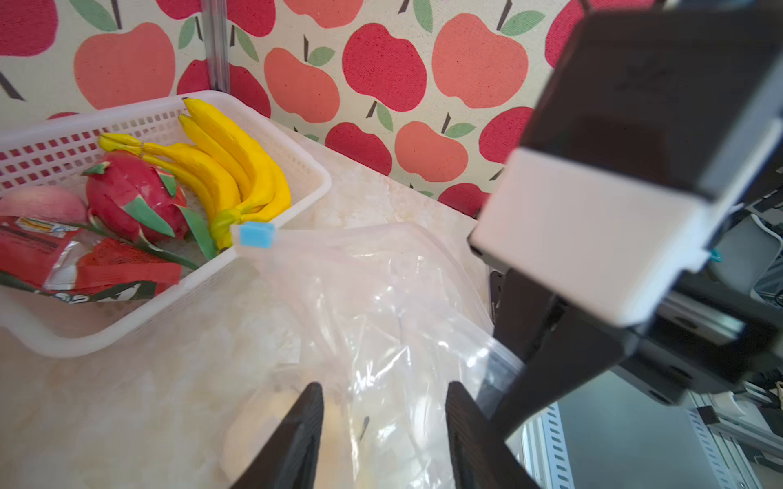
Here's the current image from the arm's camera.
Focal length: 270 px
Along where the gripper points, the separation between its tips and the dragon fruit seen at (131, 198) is 24 cm.
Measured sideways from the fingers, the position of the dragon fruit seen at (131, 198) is 29 cm left.
